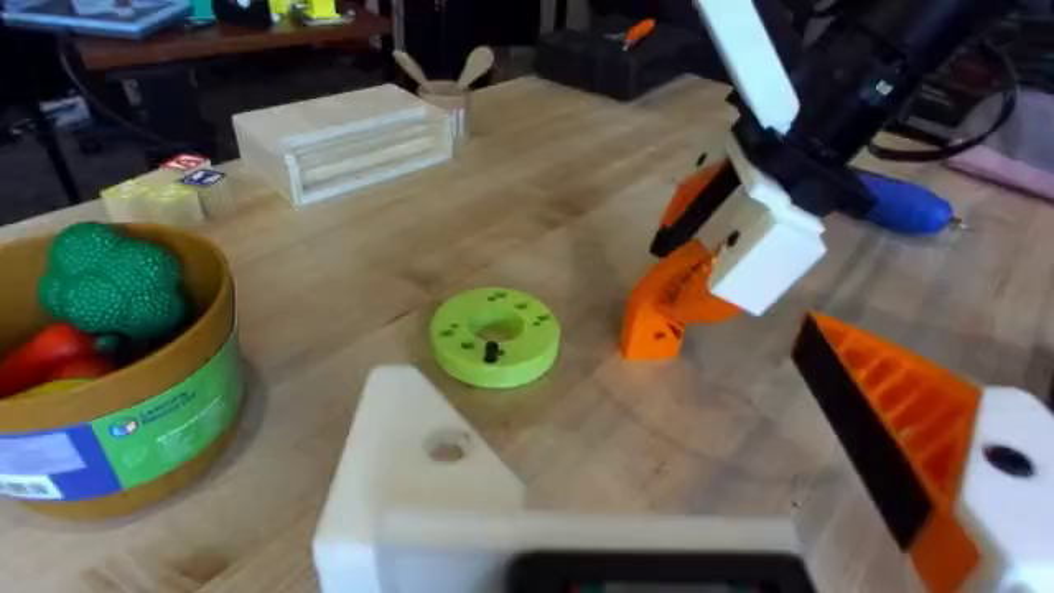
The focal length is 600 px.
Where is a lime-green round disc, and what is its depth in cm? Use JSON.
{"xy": [496, 328], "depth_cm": 42.9}
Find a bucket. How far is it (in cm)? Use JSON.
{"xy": [111, 442], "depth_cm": 26.3}
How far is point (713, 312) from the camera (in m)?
0.365
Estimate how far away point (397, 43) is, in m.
2.556
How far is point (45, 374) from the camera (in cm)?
29.9
